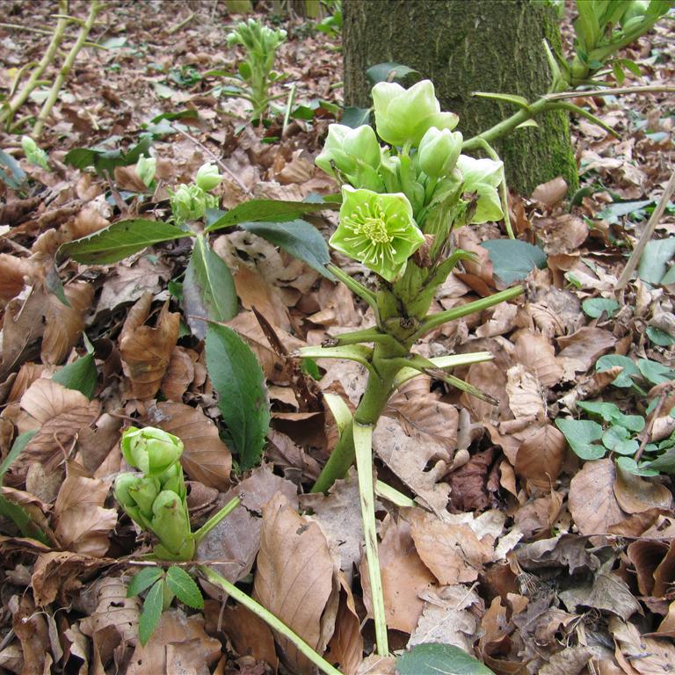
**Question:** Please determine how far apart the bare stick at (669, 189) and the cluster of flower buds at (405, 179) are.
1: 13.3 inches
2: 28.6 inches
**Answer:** 1

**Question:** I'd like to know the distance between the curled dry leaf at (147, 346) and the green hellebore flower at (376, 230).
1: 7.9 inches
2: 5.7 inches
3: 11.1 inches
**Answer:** 3

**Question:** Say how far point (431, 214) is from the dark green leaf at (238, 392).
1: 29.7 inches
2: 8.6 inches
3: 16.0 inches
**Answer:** 2

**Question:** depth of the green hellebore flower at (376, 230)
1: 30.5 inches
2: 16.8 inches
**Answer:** 2

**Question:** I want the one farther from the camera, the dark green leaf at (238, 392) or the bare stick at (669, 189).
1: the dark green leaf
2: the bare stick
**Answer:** 2

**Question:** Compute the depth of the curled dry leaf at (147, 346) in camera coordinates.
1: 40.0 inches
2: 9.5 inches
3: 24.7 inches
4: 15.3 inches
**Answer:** 3

